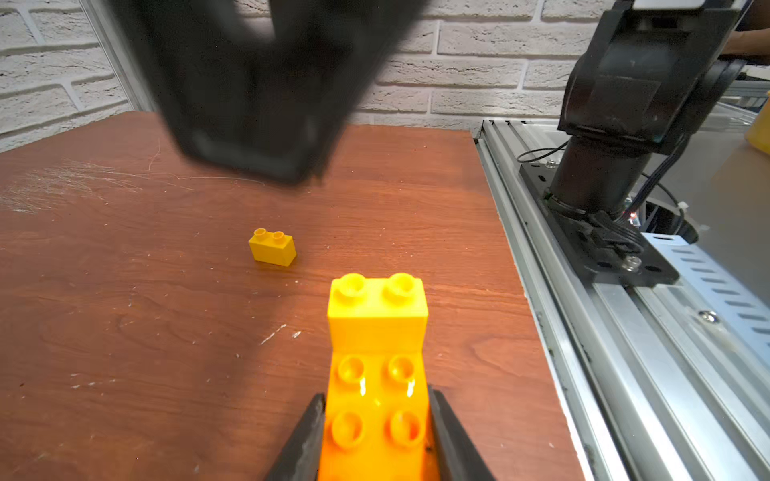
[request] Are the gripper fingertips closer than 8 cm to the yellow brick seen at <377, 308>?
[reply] yes
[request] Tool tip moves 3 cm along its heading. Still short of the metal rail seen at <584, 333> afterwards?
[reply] yes
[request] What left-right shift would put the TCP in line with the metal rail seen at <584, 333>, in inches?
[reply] right: 5.5 in
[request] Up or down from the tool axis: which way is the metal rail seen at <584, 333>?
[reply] down
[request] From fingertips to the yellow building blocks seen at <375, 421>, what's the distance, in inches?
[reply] 0.7 in
